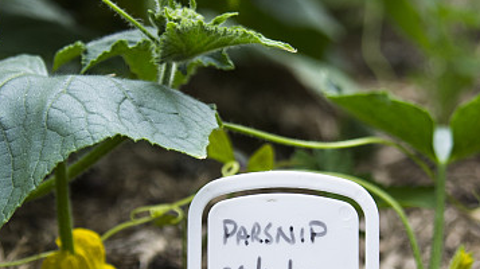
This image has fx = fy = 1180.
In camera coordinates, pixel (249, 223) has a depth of 39.1 centimetres.
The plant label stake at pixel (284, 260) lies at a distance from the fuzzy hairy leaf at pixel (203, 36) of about 7.8 centimetres.
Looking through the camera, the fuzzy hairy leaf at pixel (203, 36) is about 38.8 centimetres away.
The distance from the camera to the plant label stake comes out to 39.3 centimetres.
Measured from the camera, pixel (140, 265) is 52.8 centimetres away.
